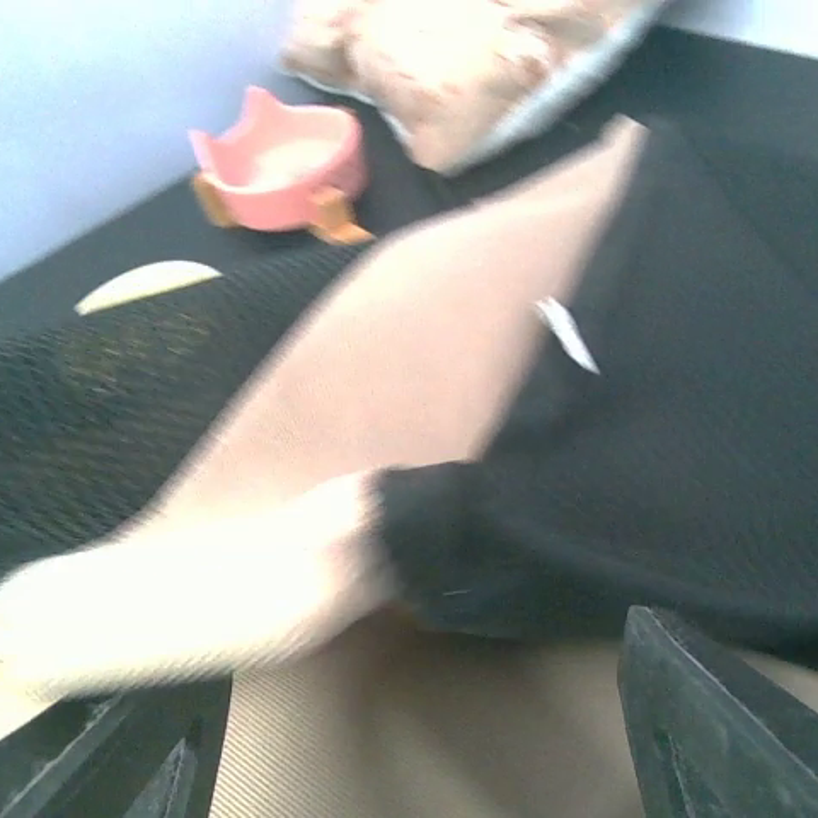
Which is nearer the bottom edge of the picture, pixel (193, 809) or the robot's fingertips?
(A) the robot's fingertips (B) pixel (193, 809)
B
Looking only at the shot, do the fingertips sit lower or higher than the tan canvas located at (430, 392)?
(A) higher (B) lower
B
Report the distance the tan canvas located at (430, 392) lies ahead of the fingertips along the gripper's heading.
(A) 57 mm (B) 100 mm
B
